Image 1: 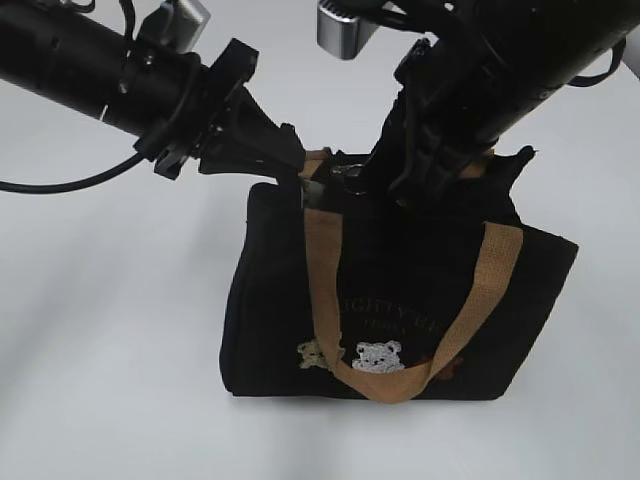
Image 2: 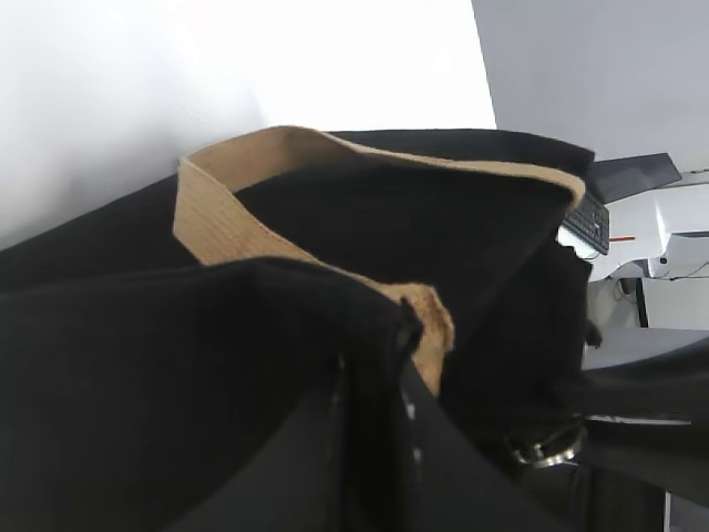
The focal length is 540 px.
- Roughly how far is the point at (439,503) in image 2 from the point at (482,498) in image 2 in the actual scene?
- 0.005 meters
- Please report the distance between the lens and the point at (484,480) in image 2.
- 0.073 meters
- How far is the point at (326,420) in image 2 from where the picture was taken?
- 0.086 meters
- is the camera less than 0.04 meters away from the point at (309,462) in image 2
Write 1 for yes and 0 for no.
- 0
